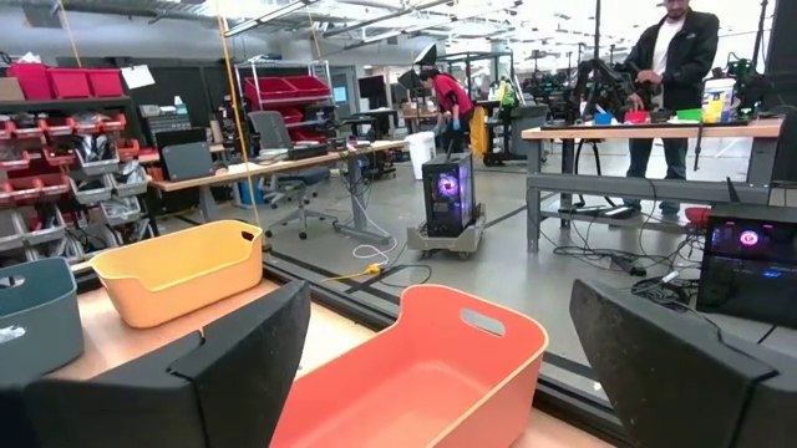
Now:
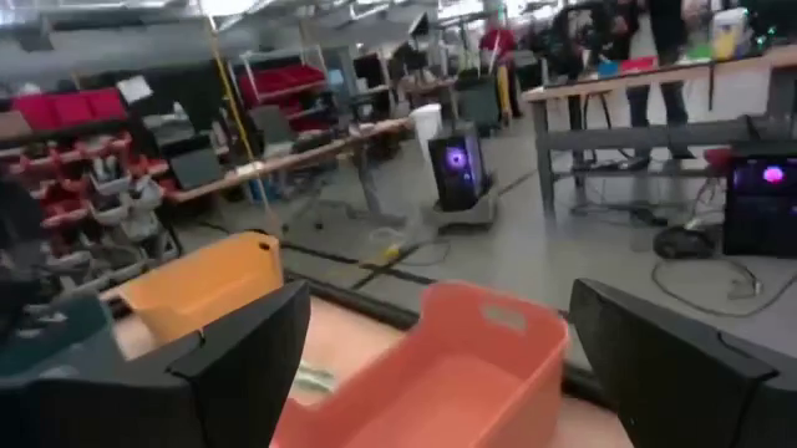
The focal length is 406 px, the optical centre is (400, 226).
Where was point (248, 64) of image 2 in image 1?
[255, 68]
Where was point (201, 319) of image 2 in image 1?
[170, 298]
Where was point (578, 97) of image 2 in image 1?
[572, 142]
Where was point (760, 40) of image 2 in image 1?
[745, 110]
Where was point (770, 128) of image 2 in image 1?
[749, 194]
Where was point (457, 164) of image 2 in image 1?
[448, 191]
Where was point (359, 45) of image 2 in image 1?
[366, 66]
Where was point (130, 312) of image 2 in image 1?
[97, 286]
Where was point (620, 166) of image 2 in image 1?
[605, 212]
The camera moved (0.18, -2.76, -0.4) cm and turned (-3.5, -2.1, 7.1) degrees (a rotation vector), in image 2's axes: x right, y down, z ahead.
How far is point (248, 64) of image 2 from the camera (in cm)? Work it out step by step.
Same point in image 1: (255, 68)
Lens distortion: small
Corrected for the turn = (255, 68) rotated by (3.5, 2.1, -7.1) degrees = (248, 60)
Disparity in y = 60 - 64 = -4 px, too small to triangulate
Estimated depth ≈ 435.7 cm
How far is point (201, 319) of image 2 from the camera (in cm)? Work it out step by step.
Same point in image 1: (170, 298)
Lens distortion: small
Corrected for the turn = (170, 298) rotated by (3.5, 2.1, -7.1) degrees = (200, 298)
Disparity in y = 298 - 319 = -21 px
Pixels from centre = 298 - 226 = 72 px
Depth = (focal length × move down - pixels from centre × move ahead) / disparity = (406 × (-2.76) - 72 × (-0.4)) / (-21) = (-1120.56 - (-28.8)) / (-21) = -1091.76 / (-21) = 52.0 cm
